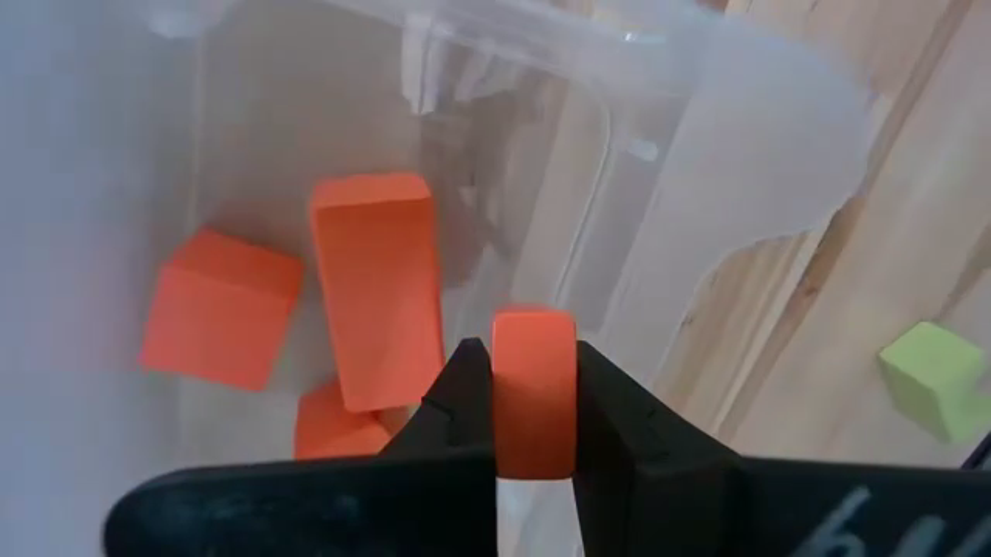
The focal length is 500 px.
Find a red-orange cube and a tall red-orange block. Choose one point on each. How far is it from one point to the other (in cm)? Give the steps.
Red-orange cube: at (222, 311), depth: about 12.4 cm
Tall red-orange block: at (375, 279), depth: about 12.9 cm
Offset in the image plane: about 3.8 cm
Depth offset = 12.9 - 12.4 = 0.5 cm
Distance = sqrt(offset in the image plane^2 + depth offset^2) = sqrt(3.8^2 + 0.5^2) = 3.8 cm
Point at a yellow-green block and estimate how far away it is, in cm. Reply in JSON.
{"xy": [937, 379], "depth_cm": 23.7}
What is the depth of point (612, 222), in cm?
18.2
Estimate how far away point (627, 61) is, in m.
0.158
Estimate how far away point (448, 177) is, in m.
0.158
